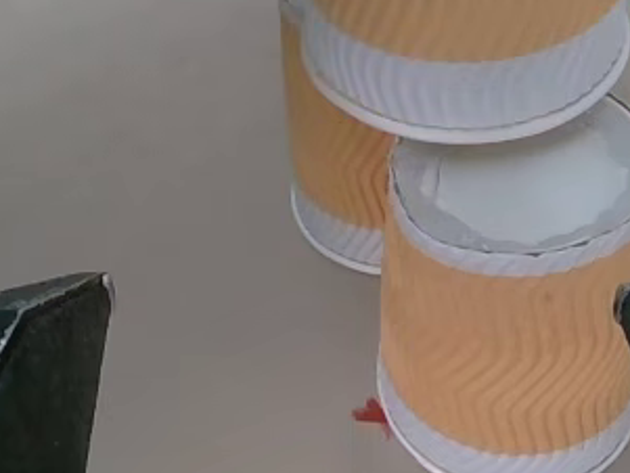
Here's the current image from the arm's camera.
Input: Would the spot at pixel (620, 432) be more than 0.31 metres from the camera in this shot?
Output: no
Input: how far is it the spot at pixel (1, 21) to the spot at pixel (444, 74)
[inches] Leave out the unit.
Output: 11
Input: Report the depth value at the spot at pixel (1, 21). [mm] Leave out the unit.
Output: 379
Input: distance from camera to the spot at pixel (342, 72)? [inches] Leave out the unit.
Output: 7
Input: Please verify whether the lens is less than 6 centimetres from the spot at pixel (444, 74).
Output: no
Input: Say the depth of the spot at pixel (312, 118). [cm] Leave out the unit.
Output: 23
